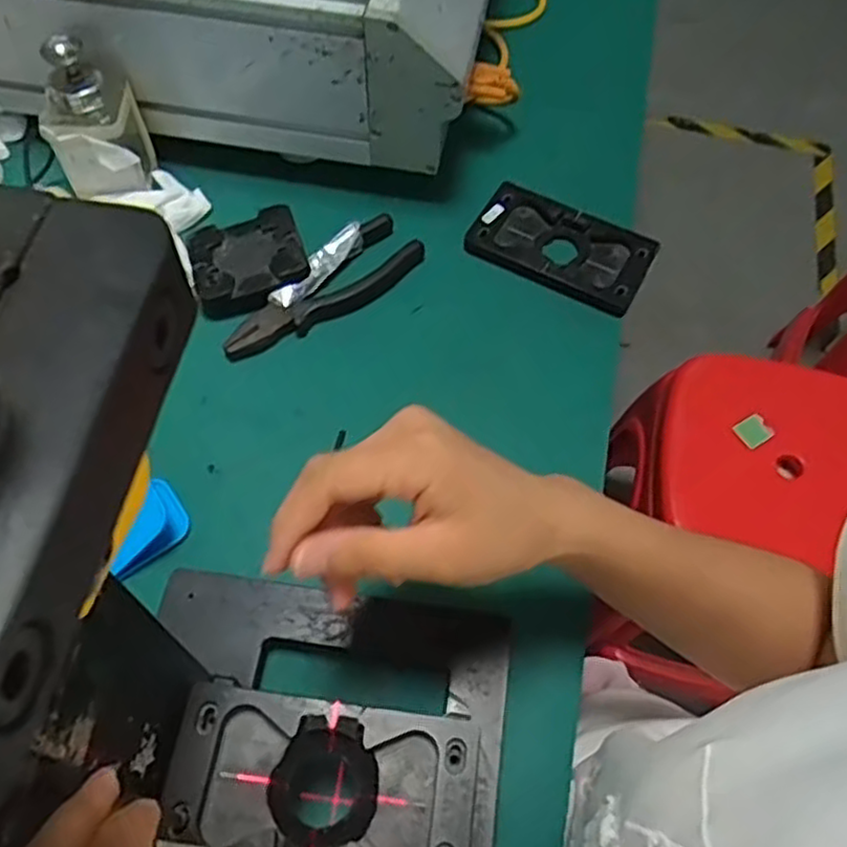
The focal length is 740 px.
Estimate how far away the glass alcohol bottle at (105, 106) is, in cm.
52.4
